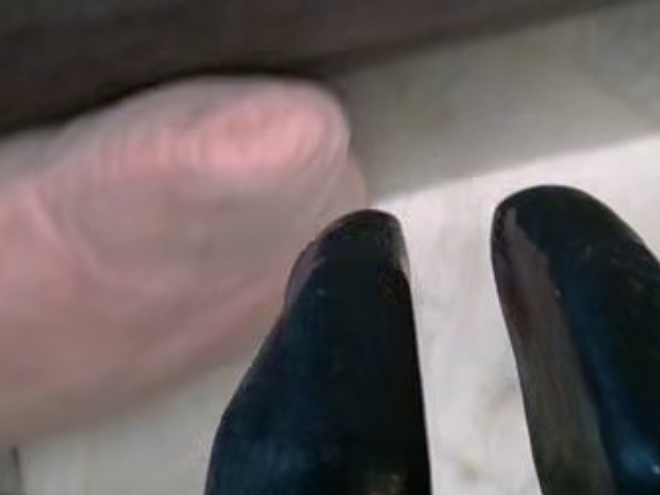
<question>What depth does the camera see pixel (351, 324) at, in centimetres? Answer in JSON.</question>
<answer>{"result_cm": 6.8}</answer>
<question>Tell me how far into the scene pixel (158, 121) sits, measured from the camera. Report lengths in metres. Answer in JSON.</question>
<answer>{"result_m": 0.325}</answer>
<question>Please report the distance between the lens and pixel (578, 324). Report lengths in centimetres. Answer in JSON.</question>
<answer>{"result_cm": 6.7}</answer>
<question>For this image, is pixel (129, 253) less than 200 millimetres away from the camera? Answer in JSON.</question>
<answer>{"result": false}</answer>
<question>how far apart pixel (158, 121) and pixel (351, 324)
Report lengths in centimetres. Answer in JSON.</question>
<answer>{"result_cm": 27.3}</answer>
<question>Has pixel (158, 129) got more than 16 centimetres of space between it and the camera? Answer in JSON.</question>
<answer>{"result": true}</answer>
